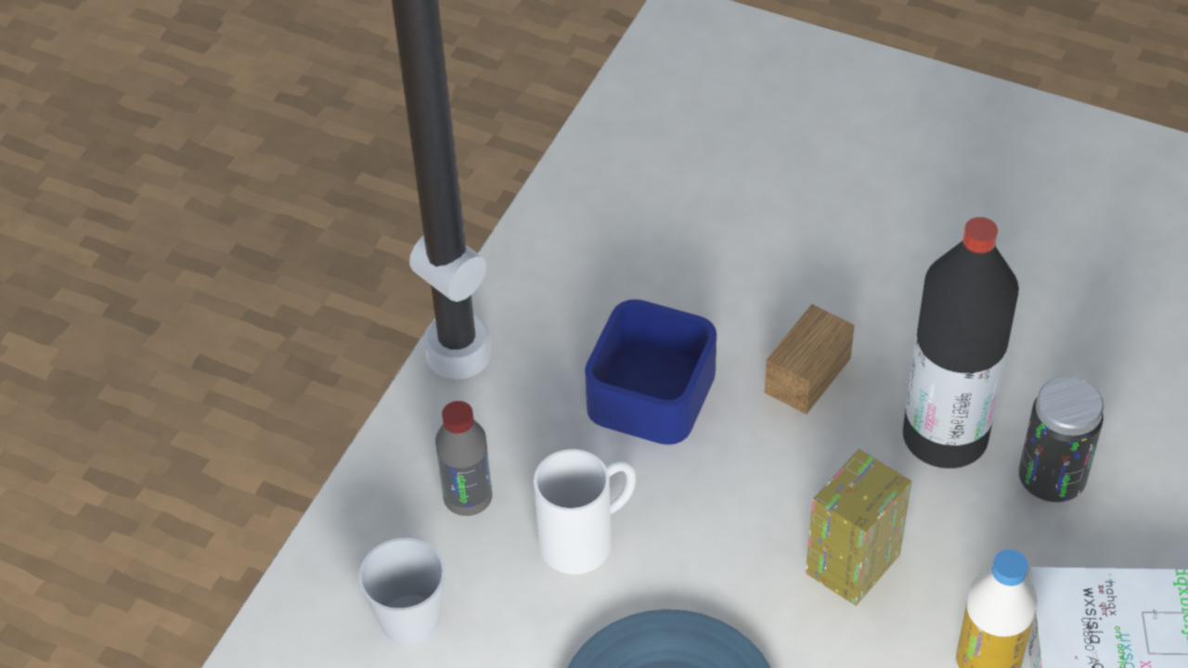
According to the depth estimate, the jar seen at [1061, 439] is 2.00 m from the camera.
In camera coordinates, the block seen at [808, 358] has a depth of 2.13 m.
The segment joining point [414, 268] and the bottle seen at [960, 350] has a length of 0.55 m.
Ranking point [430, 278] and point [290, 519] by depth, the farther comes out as point [290, 519].
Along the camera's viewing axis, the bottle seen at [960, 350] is 1.96 m out.
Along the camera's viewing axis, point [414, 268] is 2.10 m out.
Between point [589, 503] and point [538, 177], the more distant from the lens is point [538, 177].
